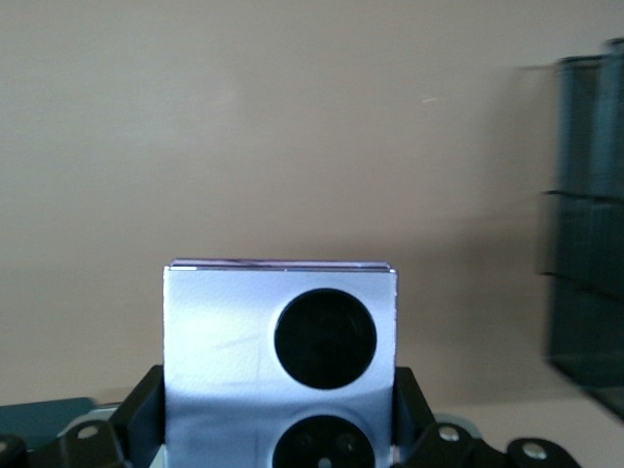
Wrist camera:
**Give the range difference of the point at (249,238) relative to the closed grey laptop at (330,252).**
I can't tell, because I don't see any closed grey laptop.

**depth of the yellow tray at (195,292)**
I can't answer that: there isn't a yellow tray in the photo.

